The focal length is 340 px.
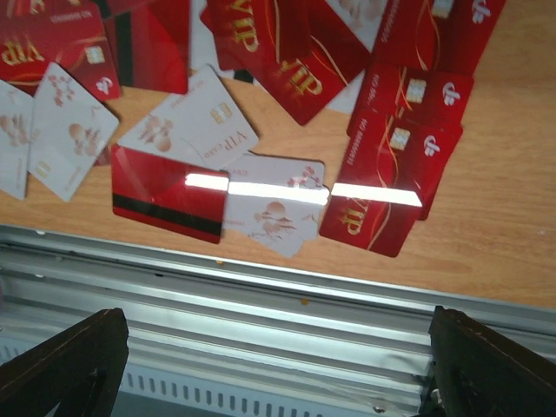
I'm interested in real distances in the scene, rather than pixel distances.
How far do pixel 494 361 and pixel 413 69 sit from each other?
156 millimetres

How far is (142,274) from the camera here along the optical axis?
284 mm

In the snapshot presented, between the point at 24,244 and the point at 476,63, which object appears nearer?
the point at 476,63

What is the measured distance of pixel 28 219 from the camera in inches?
10.64

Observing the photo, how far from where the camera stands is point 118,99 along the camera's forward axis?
0.714 ft

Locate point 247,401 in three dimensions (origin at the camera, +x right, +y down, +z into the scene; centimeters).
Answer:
(-2.5, 17.3, 29.9)

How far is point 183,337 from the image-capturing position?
288 mm

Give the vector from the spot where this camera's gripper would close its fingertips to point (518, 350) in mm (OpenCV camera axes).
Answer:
(48, -5, -28)

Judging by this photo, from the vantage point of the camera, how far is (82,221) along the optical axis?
261 mm

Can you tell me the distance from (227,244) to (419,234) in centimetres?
12.9

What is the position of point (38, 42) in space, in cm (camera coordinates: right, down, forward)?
(-14.8, -10.2, 21.1)

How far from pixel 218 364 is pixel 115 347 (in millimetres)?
222

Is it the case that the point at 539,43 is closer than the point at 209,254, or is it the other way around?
the point at 539,43

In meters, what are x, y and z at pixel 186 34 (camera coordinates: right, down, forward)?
(-0.051, -0.098, 0.193)

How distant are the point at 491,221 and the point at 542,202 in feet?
0.091

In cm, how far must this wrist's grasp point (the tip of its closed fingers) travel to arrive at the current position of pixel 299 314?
17.0

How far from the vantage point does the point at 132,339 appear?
297 millimetres

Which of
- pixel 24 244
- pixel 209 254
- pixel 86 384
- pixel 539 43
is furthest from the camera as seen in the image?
pixel 24 244

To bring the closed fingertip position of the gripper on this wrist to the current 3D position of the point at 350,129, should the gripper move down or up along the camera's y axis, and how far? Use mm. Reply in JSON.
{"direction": "up", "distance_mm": 78}

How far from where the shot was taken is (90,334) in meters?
0.077

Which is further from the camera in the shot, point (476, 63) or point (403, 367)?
point (403, 367)

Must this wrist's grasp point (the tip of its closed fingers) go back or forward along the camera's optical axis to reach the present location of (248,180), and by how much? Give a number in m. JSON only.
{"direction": "forward", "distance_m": 0.126}

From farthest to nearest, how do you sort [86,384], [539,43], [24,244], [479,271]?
1. [24,244]
2. [479,271]
3. [539,43]
4. [86,384]

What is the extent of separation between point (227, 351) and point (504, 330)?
0.207 metres

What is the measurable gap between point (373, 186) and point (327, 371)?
0.159 metres

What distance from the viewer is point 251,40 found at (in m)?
0.188

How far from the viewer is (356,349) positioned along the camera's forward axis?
0.848 feet
